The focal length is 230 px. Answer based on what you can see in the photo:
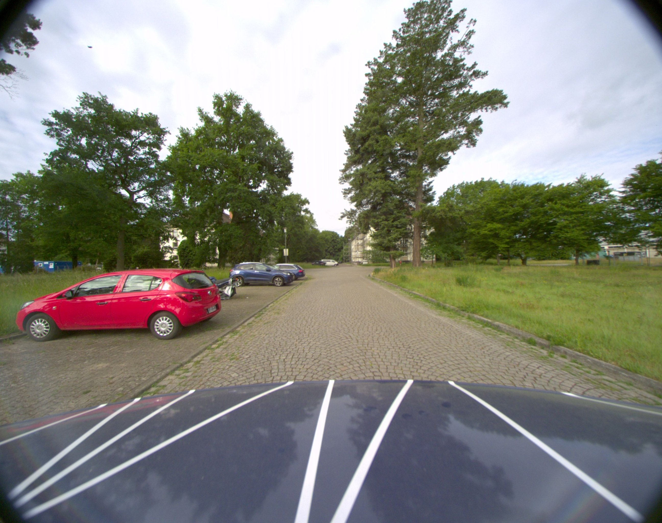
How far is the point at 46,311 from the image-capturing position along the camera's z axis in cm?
476

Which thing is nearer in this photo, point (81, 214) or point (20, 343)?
point (20, 343)

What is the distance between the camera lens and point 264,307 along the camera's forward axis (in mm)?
8863

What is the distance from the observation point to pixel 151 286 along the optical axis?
5699mm

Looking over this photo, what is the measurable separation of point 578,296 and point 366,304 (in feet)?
25.1

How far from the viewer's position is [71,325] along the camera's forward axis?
15.5ft

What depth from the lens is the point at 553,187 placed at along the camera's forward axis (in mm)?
27459

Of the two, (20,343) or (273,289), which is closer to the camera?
(20,343)

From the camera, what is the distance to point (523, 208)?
91.8 feet

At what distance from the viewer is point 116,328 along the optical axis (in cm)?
476

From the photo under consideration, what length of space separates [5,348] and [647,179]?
117ft

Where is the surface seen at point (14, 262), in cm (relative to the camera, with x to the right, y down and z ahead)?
(-4210, -23, 3076)

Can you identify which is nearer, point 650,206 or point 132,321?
point 132,321

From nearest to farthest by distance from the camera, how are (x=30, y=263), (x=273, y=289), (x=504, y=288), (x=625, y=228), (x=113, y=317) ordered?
1. (x=113, y=317)
2. (x=504, y=288)
3. (x=273, y=289)
4. (x=625, y=228)
5. (x=30, y=263)

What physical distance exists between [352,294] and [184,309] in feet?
24.5

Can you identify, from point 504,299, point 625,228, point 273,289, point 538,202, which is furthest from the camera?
point 538,202

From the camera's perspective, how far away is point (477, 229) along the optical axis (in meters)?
31.4

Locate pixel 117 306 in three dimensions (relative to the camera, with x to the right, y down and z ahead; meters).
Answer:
(-4.39, 0.87, 4.75)

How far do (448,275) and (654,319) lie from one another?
31.6 ft

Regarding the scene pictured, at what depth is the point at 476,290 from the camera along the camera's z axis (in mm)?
10117

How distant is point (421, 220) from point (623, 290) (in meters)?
17.8

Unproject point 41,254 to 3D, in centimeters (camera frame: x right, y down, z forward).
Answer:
(-4396, -151, 3518)

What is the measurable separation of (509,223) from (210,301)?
1407 inches
